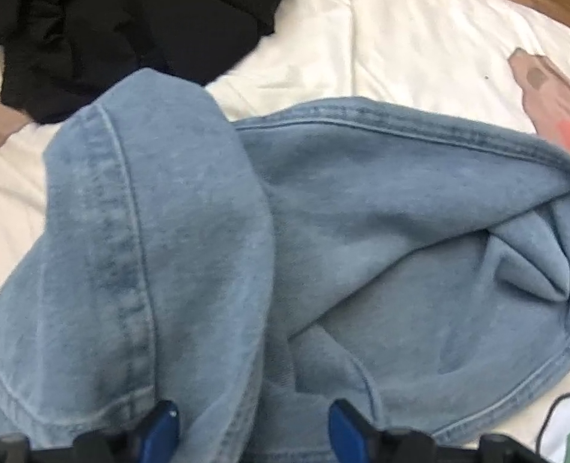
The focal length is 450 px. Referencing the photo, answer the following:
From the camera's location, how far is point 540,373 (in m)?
0.219

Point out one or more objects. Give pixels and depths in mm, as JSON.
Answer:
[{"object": "cream bed sheet", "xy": [425, 43], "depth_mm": 336}]

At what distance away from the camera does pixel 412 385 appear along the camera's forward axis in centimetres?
21.9

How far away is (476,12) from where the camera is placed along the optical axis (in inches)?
14.92

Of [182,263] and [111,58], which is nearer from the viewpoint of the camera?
[182,263]

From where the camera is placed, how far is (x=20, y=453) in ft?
0.230

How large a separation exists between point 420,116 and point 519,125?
136 millimetres

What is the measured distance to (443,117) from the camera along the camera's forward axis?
0.756ft

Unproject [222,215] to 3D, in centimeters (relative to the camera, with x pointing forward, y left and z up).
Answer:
(14.4, 2.0, 0.5)

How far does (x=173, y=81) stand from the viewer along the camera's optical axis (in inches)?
6.78

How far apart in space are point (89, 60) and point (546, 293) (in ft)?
1.055

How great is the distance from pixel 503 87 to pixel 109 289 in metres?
0.340

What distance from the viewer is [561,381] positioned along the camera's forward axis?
234 mm

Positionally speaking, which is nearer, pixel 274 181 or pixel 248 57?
pixel 274 181

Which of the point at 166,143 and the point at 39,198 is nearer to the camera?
the point at 166,143

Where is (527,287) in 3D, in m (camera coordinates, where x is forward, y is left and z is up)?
(0.235, -0.145, -0.028)

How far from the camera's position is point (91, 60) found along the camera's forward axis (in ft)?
0.855

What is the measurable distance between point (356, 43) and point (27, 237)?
0.889 ft
